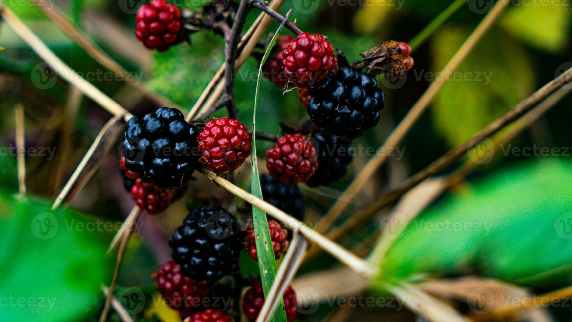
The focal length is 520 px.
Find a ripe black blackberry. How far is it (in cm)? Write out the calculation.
Location: (161, 147)
Edges: (134, 116), (188, 179)
Span in the image = sqrt((188 - 134)**2 + (179 - 116)**2) = 83 px
True span ~ 1.9 cm
Distance = focal length * true span / span in the image = 520 * 1.9 / 83 = 11.9 cm
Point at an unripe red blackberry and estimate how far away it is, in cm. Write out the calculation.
Location: (179, 288)
Edges: (158, 270), (200, 306)
Span in the image = sqrt((200 - 158)**2 + (306 - 270)**2) = 55 px
True span ~ 1.5 cm
Distance = focal length * true span / span in the image = 520 * 1.5 / 55 = 14.2 cm
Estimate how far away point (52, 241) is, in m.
0.12
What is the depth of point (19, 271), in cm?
11.9
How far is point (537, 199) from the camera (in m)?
0.10
